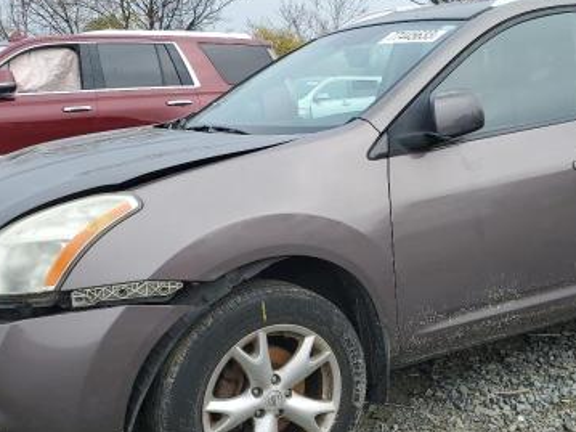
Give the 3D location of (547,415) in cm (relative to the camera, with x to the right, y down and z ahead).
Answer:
(108, 83, 296)

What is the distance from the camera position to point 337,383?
2.54 metres

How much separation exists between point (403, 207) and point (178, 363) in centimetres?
94

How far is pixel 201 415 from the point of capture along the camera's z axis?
7.63 feet

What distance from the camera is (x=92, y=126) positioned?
7314 millimetres

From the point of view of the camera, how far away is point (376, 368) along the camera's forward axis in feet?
8.82

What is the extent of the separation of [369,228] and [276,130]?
0.61 metres

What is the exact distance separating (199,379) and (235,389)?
0.64 ft

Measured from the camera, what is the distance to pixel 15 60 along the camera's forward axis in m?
7.28

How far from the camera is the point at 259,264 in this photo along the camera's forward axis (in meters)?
2.43

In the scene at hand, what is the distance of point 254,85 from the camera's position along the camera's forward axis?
366cm

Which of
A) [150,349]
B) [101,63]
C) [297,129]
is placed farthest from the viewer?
[101,63]

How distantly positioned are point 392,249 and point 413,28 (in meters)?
1.12

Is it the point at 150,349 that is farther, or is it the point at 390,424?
the point at 390,424

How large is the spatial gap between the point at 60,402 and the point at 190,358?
381 millimetres

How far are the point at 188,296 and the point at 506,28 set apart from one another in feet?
5.65

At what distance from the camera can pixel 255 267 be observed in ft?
7.96

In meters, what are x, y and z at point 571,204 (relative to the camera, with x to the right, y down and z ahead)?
(1.16, -0.05, 2.94)

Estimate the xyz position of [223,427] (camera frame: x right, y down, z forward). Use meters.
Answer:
(-0.20, 0.67, 2.36)

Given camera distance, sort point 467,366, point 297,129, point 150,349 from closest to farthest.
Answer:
point 150,349 < point 297,129 < point 467,366

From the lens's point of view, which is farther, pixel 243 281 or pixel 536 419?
pixel 536 419

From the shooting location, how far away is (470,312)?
2.80 metres
